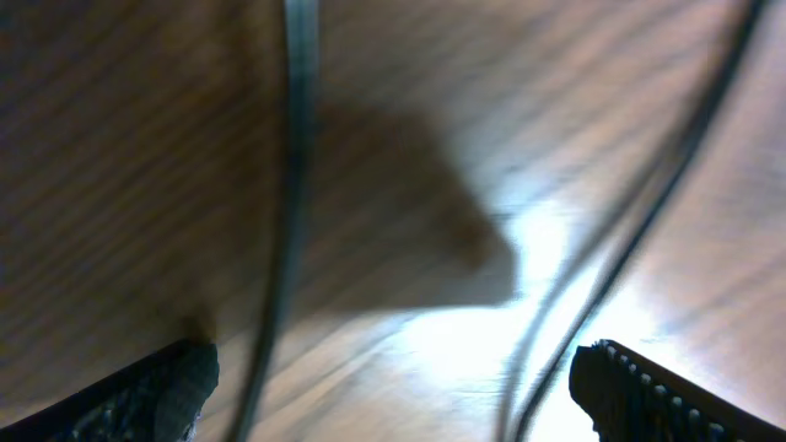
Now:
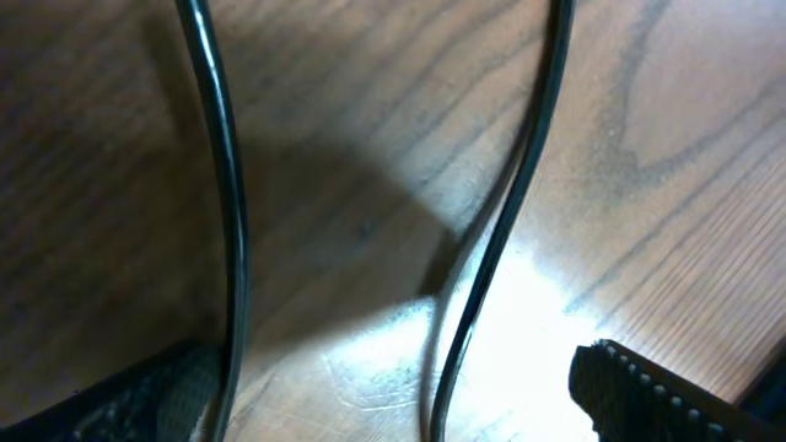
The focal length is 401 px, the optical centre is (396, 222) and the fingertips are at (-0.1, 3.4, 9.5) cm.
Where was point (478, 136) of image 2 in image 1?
[619, 144]
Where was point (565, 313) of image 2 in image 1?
[655, 339]
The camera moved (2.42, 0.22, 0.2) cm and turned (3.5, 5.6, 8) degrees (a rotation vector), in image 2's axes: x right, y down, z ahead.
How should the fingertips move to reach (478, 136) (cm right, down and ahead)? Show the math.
Same point in image 1: (619, 144)
Lens distortion: small
Without the rotation = (619, 144) rotated by (-3.5, -5.6, -8) degrees = (558, 146)
Parallax in x = 558 - 478 = 80 px
Pixels from centre = 558 - 396 = 162 px
Depth = (focal length * move right - pixels from centre * move ahead) / parallax = (401 * 2.42 - 162 * 0.2) / 80 = (970.42 - 32.4) / 80 = 938.02 / 80 = 11.7 cm
Right of the camera = (x - centre x) * depth / focal length = (478 - 396) * 11.7 / 401 = 2.4 cm
Down from the camera = (y - centre y) * depth / focal length = (136 - 222) * 11.7 / 401 = -2.5 cm
From the fingertips = (right, down, depth) - fingertips = (2.4, -2.5, 11.7) - (-0.1, 3.4, 9.5) = (2.5, -5.9, 2.2) cm
Between the fingers? no
